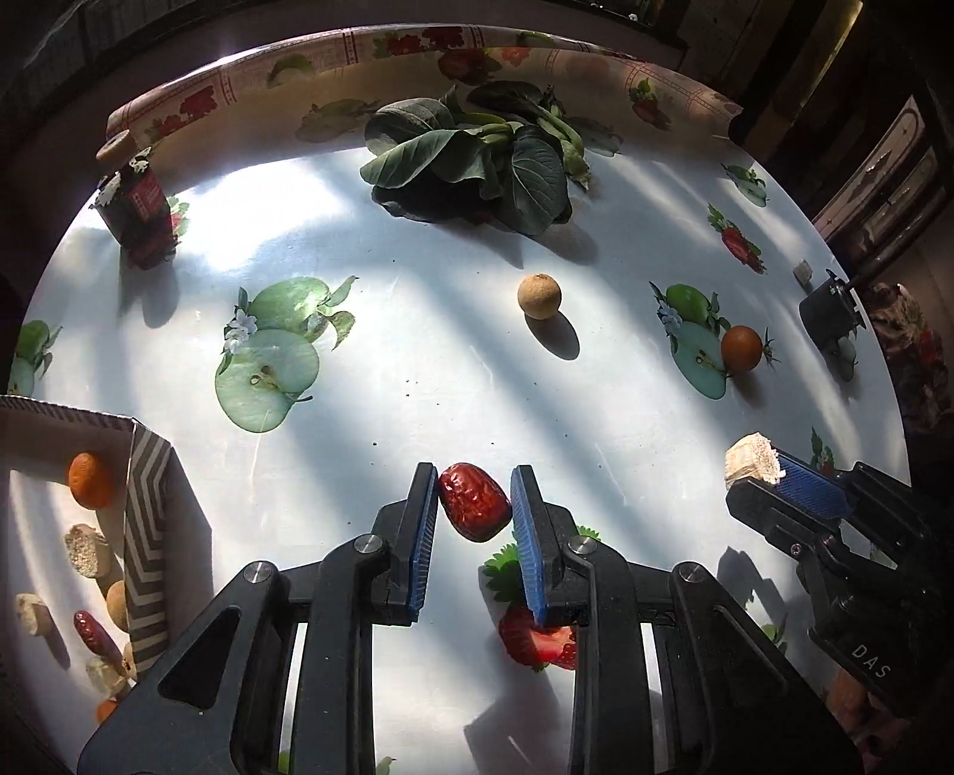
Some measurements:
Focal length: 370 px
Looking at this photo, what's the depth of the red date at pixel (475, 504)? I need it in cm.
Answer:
11.1 cm.
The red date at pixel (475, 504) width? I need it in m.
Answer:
0.027 m.
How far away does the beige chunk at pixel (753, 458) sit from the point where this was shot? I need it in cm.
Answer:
11.4 cm.
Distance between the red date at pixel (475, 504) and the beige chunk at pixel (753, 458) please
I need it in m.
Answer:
0.112 m.
